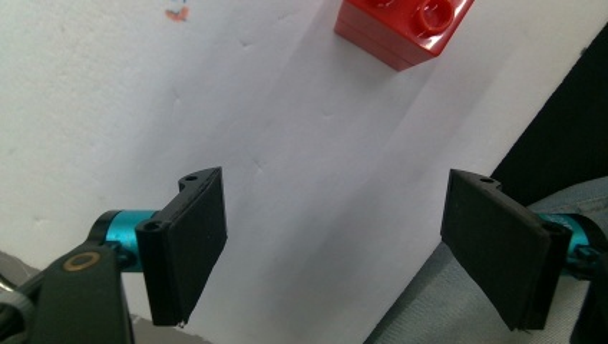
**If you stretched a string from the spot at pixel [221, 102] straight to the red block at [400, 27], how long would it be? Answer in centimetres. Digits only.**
7.5

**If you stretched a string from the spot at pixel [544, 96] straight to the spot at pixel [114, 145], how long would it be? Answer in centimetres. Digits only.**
17.8

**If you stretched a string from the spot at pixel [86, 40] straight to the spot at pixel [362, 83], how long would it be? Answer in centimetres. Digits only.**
11.3

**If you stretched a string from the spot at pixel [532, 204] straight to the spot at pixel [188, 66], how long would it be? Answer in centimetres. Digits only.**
22.9

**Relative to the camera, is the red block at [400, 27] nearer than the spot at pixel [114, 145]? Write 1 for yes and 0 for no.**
1

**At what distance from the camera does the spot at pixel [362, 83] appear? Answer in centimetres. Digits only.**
12.5

